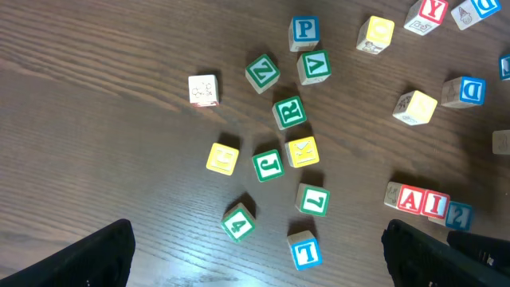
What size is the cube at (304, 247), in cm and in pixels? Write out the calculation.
Actual size ≈ 3.8 cm
Endpoints: (300, 233), (310, 267)
Size in the image = √((310 − 300)² + (267 − 233)²) = 35 px
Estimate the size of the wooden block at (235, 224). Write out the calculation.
Actual size ≈ 3.3 cm
Endpoints: (226, 232), (250, 214)
Size in the image = √((250 − 226)² + (232 − 214)²) = 30 px
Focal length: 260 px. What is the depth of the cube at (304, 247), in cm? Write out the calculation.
Depth = focal length × actual size / size in the image = 260 × 3.8 / 35 = 28.2 cm
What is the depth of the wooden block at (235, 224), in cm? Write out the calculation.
Depth = focal length × actual size / size in the image = 260 × 3.3 / 30 = 28.6 cm
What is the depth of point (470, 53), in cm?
33.4
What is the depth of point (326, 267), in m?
0.319
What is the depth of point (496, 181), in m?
0.330
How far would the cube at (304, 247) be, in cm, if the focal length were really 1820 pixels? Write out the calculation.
Depth = focal length × actual size / size in the image = 1820 × 3.8 / 35 = 197.6 cm
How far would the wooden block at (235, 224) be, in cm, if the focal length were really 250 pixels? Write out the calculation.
Depth = focal length × actual size / size in the image = 250 × 3.3 / 30 = 27.5 cm
